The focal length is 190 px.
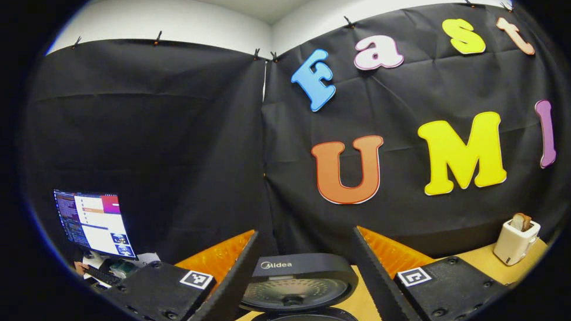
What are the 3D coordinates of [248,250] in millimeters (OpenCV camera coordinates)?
(-27, 71, 115)

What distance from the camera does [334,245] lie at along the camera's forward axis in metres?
0.725

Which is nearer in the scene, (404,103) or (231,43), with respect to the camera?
(404,103)

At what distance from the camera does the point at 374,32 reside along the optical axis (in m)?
0.579

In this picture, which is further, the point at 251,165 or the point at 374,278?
the point at 251,165

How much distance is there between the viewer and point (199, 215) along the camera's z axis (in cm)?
79.1

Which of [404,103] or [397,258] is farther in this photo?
[404,103]

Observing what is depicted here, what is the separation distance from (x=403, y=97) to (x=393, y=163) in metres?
0.285

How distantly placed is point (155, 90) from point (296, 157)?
77.0 cm

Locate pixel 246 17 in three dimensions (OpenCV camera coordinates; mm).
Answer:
(-446, -1559, 1288)

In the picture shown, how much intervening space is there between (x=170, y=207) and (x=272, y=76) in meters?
0.967

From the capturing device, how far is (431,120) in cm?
47.5

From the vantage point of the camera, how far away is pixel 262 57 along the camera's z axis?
3.325 ft

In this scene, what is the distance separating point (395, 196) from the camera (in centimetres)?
57.8

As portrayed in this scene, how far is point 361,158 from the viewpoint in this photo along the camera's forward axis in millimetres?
673

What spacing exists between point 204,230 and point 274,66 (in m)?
1.091

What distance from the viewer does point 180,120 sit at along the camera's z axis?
0.745 m

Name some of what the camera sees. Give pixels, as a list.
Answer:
- monitor (96,224)
- rice cooker (310,315)
